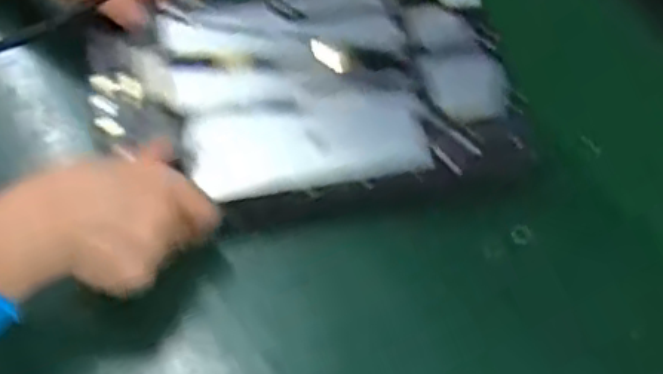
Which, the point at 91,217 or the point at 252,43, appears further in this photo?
the point at 252,43

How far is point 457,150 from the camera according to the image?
501mm

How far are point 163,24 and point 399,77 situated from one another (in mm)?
149

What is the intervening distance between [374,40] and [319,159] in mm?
103

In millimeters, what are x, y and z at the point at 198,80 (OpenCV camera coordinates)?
(-81, -64, 528)

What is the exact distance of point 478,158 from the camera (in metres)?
0.496

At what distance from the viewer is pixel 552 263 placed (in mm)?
516

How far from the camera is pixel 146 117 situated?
1.625ft

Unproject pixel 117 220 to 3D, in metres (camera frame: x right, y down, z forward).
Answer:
(-0.104, 0.016, 0.424)

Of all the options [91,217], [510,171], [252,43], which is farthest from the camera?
[252,43]

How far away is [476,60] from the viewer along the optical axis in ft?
1.768

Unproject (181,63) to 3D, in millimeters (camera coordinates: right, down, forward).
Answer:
(-91, -75, 530)

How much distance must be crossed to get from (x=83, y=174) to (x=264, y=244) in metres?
0.116

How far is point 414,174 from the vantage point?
49.1 cm

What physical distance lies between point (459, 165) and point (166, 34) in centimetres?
19.5

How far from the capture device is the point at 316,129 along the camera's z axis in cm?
50.4

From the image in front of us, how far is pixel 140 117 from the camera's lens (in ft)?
1.626

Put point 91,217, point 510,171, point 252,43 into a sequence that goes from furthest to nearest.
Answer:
point 252,43
point 510,171
point 91,217

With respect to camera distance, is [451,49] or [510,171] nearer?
[510,171]

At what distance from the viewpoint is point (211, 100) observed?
0.521m

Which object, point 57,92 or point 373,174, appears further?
point 57,92

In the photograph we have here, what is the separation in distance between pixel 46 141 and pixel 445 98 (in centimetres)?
24.6

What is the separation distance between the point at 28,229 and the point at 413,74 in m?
0.245
